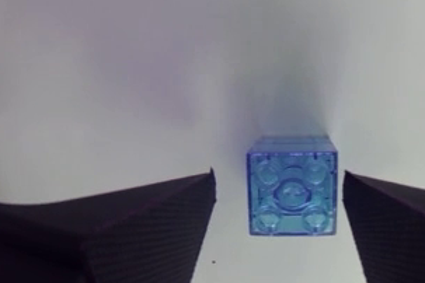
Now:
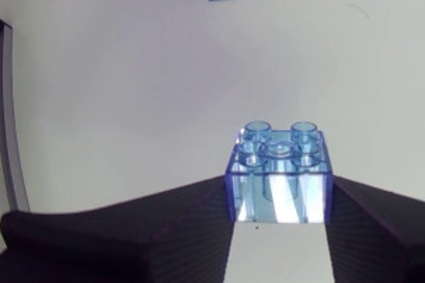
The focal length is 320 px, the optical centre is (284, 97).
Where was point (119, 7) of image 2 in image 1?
out of view
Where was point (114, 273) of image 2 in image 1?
on the gripper
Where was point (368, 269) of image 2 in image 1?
on the gripper
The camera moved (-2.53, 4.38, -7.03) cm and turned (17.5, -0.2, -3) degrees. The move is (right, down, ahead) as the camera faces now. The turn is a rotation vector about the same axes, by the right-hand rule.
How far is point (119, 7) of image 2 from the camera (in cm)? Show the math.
Match in image 1: out of view, so can't triangulate
Estimated depth ≈ 24.5 cm
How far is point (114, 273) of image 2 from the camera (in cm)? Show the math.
Match in image 1: it moves with the camera, so can't triangulate
Estimated depth ≈ 3.7 cm
